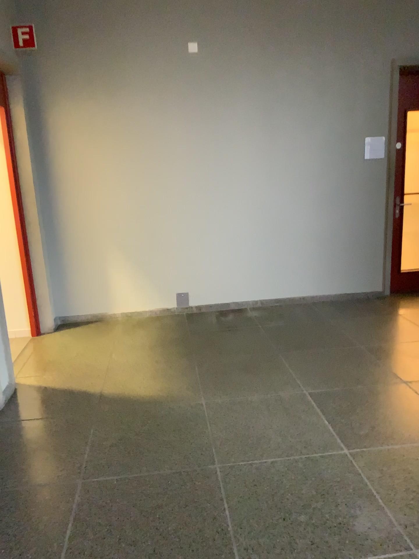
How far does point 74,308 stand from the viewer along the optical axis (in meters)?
4.84

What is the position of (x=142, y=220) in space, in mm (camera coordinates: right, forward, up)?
(-684, 4734, 541)

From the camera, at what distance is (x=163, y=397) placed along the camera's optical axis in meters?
3.11

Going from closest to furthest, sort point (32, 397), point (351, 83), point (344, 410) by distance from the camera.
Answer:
1. point (344, 410)
2. point (32, 397)
3. point (351, 83)

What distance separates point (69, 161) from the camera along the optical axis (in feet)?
14.8

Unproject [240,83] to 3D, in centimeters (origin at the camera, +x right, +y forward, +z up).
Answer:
(31, 455, 188)

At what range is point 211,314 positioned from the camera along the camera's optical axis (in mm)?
4820

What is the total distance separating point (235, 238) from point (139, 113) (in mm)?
1569

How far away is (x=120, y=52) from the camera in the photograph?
14.3 feet

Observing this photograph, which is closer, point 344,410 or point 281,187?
point 344,410

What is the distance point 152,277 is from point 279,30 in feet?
9.04

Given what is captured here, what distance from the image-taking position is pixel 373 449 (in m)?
2.40

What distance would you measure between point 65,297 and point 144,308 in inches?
32.3

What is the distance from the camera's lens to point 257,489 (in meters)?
2.16

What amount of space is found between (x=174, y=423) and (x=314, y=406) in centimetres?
87

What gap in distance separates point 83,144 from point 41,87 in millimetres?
622

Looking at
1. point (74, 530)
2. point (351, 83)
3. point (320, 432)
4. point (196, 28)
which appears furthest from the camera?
point (351, 83)

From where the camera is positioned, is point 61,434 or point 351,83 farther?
point 351,83

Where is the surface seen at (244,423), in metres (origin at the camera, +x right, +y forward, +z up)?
(0.21, 2.73, -0.89)

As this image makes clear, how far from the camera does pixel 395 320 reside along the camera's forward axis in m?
4.27

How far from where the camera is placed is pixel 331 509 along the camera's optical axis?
2.02m

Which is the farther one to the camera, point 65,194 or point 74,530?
point 65,194

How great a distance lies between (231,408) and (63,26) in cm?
373
